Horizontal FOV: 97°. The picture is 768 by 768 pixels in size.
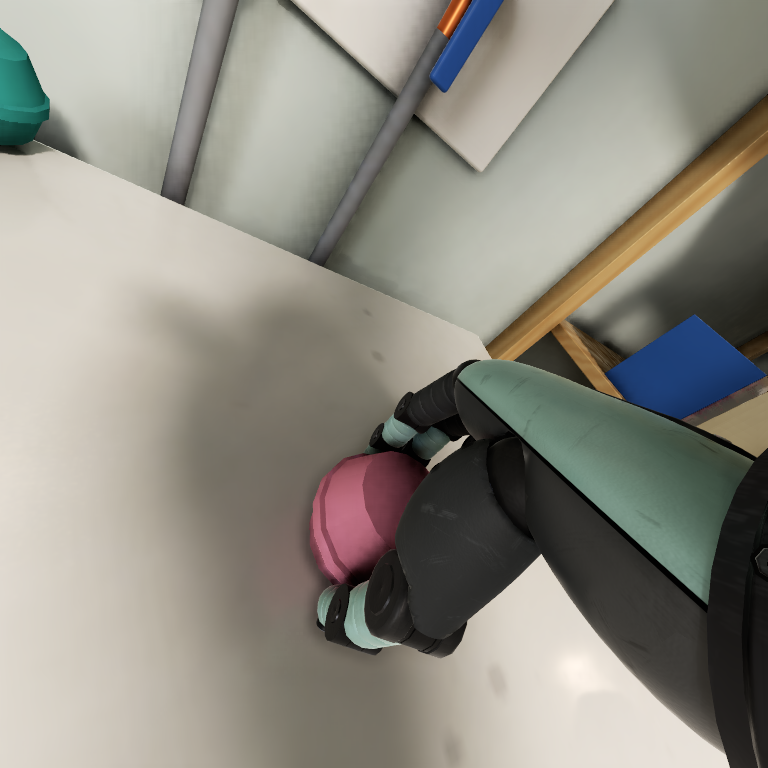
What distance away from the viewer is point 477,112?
32.1 centimetres

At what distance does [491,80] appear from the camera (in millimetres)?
304

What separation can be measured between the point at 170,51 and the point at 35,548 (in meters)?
0.332

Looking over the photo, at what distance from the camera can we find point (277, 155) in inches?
12.45

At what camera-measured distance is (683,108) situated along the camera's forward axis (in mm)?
383

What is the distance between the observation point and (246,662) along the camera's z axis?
122 mm

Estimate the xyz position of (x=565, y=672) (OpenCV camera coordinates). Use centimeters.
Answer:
(11.1, 17.7, 20.6)

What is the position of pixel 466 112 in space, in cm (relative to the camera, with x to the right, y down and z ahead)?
(7.8, -25.7, 31.9)

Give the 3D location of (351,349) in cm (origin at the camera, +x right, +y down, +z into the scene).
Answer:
(-2.8, -2.9, 28.6)

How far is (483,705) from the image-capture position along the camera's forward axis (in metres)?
0.164

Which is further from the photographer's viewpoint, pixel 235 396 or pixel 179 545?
pixel 235 396

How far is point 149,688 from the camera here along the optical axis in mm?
105

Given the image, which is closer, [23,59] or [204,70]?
[23,59]

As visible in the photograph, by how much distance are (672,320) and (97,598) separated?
1.005 meters

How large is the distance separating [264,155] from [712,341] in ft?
1.871

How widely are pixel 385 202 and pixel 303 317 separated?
194 millimetres

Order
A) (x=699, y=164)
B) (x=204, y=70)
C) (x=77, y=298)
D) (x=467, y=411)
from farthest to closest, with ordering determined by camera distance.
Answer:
1. (x=699, y=164)
2. (x=204, y=70)
3. (x=77, y=298)
4. (x=467, y=411)

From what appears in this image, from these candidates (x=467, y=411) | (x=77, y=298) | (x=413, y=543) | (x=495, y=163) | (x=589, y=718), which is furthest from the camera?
(x=495, y=163)

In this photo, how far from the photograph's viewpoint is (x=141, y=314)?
186 millimetres

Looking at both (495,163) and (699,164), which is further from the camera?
(699,164)

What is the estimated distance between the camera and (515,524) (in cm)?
7.1

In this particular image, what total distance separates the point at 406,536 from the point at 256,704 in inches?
3.78

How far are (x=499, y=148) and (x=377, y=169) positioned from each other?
141mm
